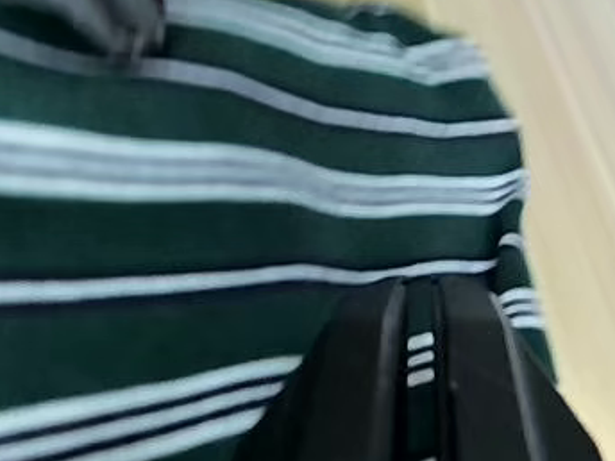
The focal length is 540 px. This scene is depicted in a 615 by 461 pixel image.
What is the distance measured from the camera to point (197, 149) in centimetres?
15.0

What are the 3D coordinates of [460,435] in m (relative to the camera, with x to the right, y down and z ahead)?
(0.017, 0.022, 0.057)

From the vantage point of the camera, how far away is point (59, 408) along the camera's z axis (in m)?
0.12

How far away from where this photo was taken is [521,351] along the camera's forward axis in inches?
2.68

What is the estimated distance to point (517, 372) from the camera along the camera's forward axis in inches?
2.51

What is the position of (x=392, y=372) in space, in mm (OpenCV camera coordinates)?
(11, 18, 67)

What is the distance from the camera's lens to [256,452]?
62mm

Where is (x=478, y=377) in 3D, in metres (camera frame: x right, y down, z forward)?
(0.021, 0.018, 0.063)

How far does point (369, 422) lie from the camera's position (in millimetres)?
60

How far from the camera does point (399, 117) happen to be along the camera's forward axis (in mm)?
195

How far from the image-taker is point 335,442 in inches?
2.32

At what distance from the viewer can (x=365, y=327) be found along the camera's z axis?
0.07 meters

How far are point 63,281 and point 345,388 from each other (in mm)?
90

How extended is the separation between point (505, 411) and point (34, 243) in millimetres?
112
